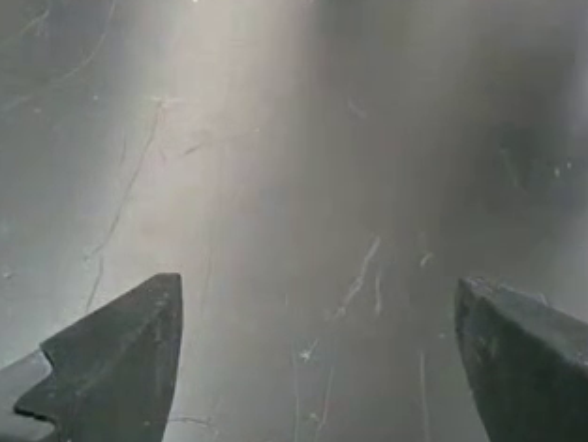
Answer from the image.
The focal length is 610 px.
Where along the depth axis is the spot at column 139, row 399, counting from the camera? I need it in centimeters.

Depth: 8.3 centimeters.

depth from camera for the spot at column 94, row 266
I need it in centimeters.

It's 23.1 centimeters away.

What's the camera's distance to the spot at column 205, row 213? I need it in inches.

About 9.8 inches.

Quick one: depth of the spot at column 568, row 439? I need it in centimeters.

Approximately 7.5 centimeters.

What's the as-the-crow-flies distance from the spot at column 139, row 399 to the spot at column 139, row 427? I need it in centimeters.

approx 0.4 centimeters

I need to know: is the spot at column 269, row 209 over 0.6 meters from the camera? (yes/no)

No

